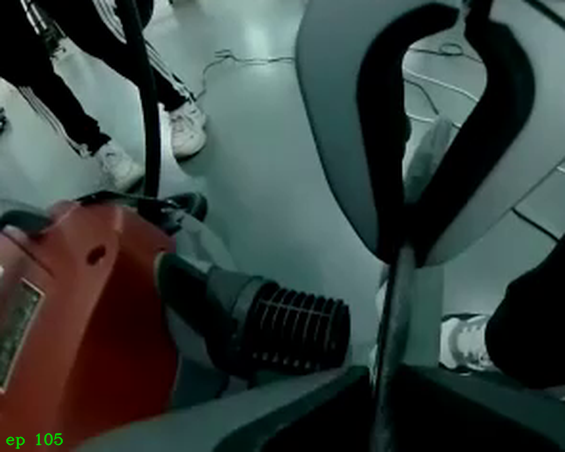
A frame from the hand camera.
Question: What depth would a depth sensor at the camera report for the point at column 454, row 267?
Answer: Its depth is about 20.3 in.

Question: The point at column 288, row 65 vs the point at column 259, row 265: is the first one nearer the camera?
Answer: No

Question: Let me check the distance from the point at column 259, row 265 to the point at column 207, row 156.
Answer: Approximately 17.9 in.

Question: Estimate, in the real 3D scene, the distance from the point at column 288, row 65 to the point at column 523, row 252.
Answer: 46.2 in

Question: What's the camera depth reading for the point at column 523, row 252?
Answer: Roughly 19.0 in.

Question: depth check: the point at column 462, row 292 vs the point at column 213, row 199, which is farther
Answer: The point at column 213, row 199.

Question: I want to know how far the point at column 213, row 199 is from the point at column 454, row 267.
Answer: That's roughly 25.1 in.

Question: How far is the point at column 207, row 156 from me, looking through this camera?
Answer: Approximately 37.3 in.

